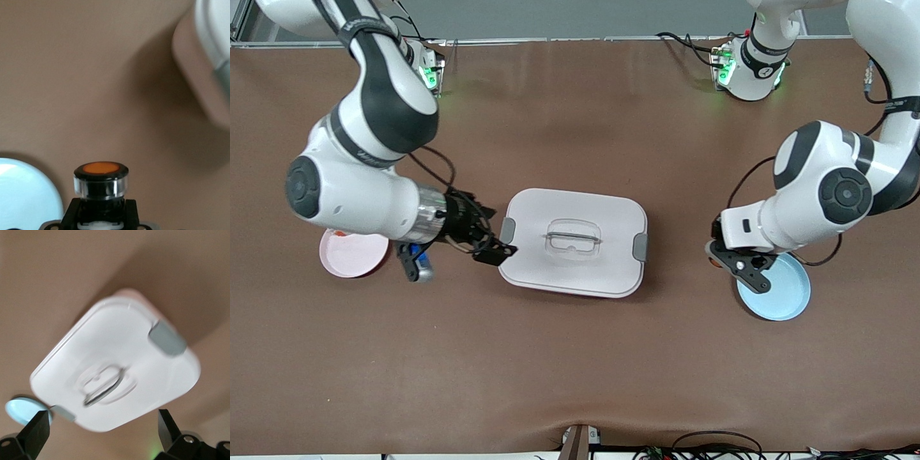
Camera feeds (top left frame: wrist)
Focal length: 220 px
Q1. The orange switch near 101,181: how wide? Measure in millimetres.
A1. Around 31 mm across.

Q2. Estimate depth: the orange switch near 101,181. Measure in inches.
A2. I'd say 4.9 in.

